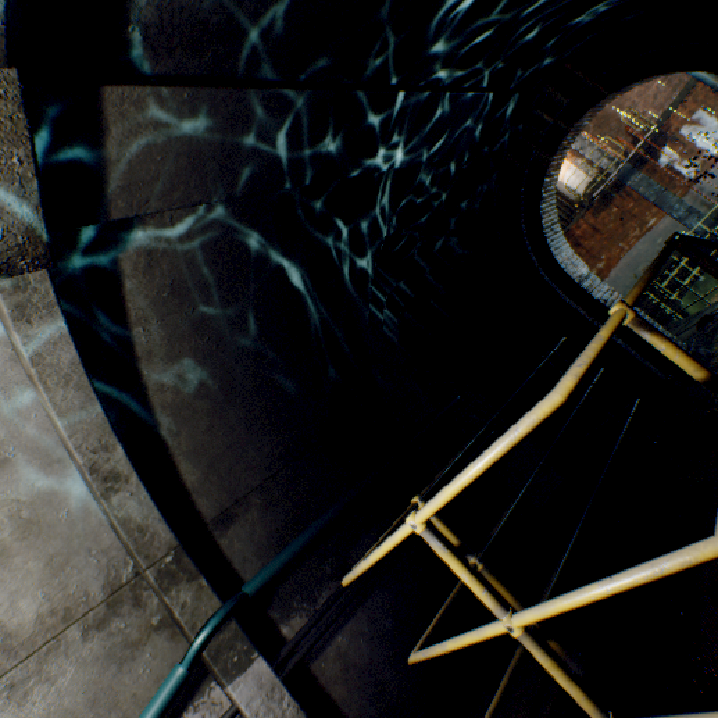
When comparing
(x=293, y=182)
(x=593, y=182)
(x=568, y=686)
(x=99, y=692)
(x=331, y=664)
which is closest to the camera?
(x=568, y=686)

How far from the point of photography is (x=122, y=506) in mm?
3135

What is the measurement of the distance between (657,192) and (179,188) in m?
20.5

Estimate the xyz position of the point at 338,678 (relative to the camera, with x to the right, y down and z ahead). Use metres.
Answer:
(-0.15, 2.38, 3.33)

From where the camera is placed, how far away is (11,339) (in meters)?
2.78

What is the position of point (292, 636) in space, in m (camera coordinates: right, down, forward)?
(-0.50, 2.10, 3.39)

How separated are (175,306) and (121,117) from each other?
145 centimetres

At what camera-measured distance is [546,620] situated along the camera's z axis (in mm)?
3116

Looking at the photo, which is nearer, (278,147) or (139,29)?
(139,29)

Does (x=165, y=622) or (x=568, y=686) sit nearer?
(x=568, y=686)

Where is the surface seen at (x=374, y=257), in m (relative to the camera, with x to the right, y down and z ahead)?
(0.19, -1.22, 5.31)

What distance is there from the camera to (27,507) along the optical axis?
9.78 feet

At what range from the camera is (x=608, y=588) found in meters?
1.28

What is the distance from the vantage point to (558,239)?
306 inches

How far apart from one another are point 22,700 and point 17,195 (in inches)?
112

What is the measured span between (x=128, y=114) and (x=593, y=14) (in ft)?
16.7

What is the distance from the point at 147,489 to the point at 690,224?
2121 cm

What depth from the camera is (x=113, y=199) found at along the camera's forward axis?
275 centimetres

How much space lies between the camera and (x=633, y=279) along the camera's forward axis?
704 inches

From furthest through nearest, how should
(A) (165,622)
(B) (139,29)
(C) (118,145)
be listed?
(A) (165,622), (C) (118,145), (B) (139,29)

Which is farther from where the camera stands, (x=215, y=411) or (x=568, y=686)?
(x=215, y=411)

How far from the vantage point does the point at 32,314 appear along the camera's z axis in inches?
105

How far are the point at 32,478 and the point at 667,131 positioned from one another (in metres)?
22.3
